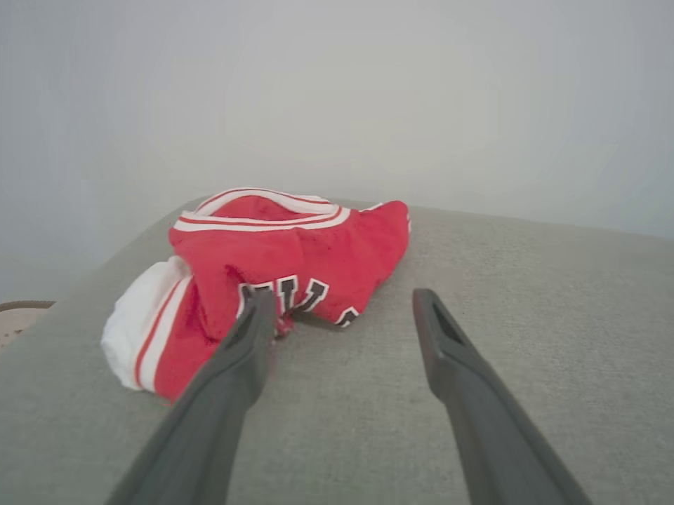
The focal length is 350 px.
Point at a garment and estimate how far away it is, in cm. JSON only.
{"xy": [264, 239], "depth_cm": 23.4}
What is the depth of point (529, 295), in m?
0.295
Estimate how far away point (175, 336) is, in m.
0.202
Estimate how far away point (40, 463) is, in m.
0.180
